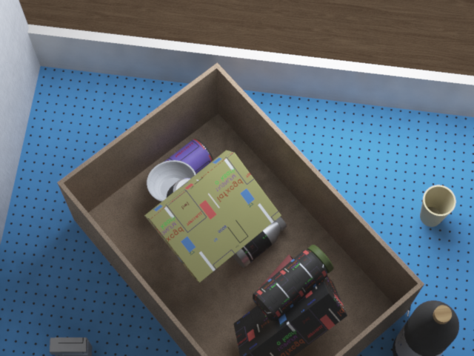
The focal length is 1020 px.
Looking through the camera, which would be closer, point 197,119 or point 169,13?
point 197,119

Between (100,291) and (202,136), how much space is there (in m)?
0.404

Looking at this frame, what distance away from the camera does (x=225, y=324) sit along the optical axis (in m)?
2.089

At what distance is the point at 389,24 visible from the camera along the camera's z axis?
3.415 m

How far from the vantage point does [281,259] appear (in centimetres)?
213.9

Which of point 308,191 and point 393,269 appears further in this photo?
point 308,191

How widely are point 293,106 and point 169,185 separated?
1.144ft

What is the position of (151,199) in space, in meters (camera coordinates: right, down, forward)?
(-0.182, 0.047, 2.186)

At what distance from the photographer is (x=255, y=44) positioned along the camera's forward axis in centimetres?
338.6

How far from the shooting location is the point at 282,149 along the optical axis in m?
2.047

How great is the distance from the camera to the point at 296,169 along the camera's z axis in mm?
2056

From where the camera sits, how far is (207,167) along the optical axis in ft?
6.517

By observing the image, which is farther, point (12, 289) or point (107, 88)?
point (107, 88)

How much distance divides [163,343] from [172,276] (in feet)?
0.464

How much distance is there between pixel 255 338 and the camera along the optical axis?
192.6 cm

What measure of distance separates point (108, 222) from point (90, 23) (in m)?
1.404

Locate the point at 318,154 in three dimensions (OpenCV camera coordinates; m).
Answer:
(0.176, -0.051, 2.228)

